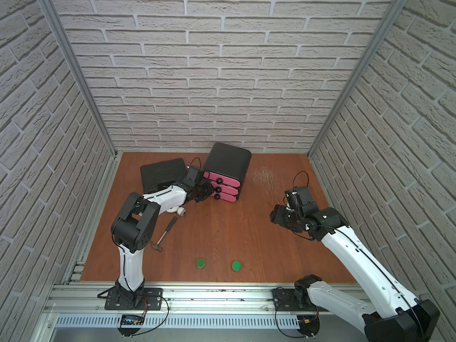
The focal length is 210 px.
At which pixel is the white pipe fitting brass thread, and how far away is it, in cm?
(181, 211), 94.8 cm
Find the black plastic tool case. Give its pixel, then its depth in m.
(158, 172), 1.070 m
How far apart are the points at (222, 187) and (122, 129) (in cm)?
64.6
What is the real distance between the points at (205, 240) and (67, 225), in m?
0.58
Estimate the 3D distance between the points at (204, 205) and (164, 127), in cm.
48.2
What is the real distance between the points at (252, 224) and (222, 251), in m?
0.19
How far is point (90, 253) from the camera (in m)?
0.87
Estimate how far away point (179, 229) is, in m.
0.94
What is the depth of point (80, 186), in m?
0.94
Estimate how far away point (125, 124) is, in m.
1.12
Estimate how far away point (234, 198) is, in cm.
98.1
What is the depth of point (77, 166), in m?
0.91
